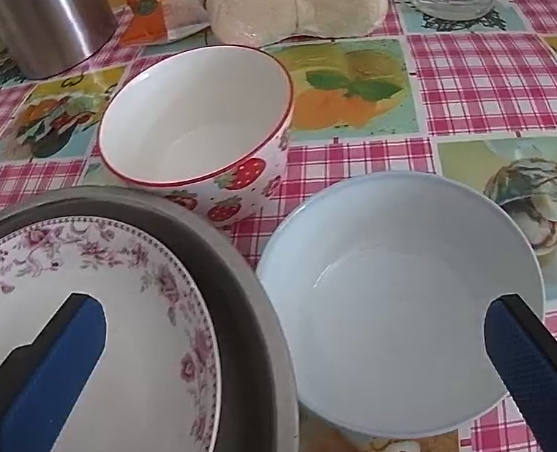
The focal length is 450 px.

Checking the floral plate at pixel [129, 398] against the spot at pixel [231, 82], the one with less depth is the floral plate at pixel [129, 398].
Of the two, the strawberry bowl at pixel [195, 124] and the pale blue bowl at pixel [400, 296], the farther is the strawberry bowl.
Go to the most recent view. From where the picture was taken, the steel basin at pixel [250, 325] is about 162 mm away.
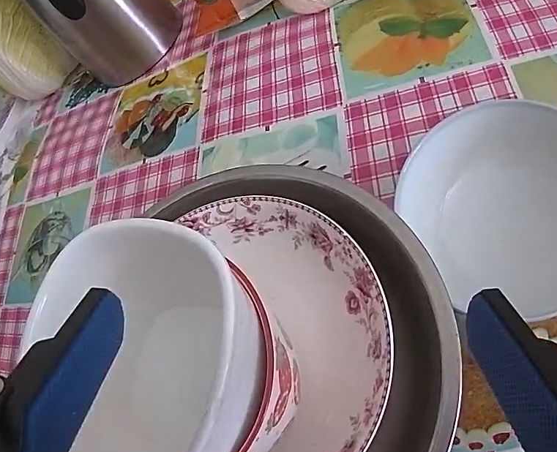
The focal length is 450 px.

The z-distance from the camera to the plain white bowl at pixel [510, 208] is 212 mm.
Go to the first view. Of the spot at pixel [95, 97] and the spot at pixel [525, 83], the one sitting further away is the spot at pixel [95, 97].
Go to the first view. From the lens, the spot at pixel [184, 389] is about 173 mm away.
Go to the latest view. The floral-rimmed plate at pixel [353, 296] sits 216 mm from the camera.
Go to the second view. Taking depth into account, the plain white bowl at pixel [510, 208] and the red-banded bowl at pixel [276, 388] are 149 mm apart.
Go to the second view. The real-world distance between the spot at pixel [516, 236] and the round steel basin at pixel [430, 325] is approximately 75 mm.
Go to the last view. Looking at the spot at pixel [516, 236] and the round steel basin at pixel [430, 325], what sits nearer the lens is the round steel basin at pixel [430, 325].
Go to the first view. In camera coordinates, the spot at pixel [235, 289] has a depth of 173 mm.
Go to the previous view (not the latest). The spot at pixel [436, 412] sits 145 mm from the camera.
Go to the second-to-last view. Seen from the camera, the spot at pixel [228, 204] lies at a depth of 230 mm.
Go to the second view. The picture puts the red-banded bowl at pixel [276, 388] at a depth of 159 mm.
